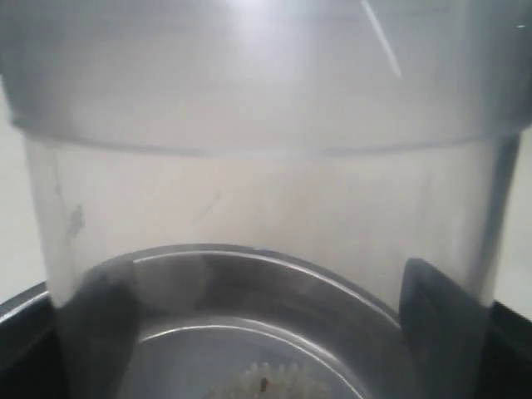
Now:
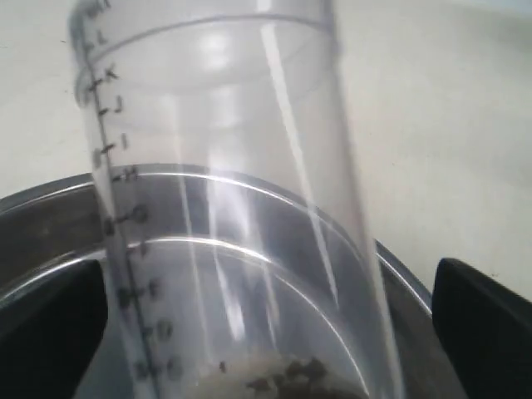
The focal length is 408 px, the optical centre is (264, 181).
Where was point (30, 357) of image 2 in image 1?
on the gripper
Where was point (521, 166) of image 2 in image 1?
out of view
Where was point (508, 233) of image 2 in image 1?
out of view
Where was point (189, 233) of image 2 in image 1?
[247, 315]
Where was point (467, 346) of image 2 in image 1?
on the gripper
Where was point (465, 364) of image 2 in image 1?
on the gripper
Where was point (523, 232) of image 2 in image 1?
out of view
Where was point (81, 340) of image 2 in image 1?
on the gripper
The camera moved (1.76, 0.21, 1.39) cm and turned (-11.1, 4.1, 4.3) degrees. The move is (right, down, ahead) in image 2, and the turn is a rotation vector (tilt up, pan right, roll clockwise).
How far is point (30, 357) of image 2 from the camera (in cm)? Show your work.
Same point in image 1: it moves with the camera, so can't triangulate
Depth ~ 8.5 cm
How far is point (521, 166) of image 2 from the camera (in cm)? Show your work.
Same point in image 1: out of view, so can't triangulate
Depth ~ 32.7 cm
